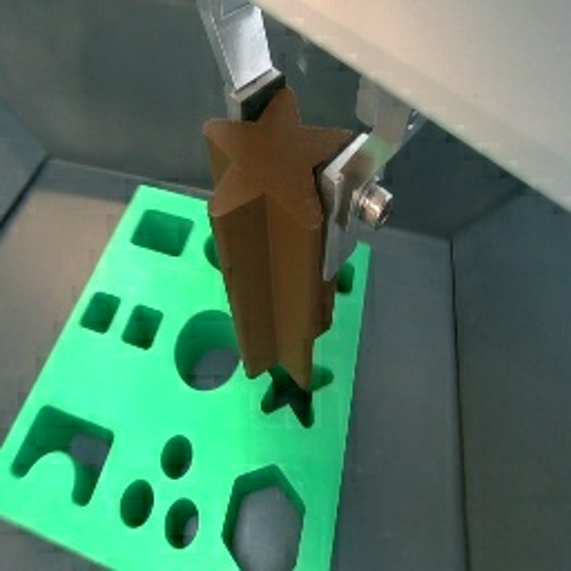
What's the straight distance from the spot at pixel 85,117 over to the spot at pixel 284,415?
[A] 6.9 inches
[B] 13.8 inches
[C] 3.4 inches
[B] 13.8 inches
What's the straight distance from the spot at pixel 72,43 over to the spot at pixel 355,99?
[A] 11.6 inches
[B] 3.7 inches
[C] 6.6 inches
[A] 11.6 inches
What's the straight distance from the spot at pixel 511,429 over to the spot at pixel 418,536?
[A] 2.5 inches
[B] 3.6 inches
[B] 3.6 inches
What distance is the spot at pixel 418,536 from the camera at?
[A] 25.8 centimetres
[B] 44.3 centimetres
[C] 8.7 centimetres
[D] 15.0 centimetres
[A] 25.8 centimetres
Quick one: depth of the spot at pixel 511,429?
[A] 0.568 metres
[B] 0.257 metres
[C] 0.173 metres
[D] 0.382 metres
[B] 0.257 metres
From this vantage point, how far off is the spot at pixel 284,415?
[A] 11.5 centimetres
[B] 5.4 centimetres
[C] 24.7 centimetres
[C] 24.7 centimetres
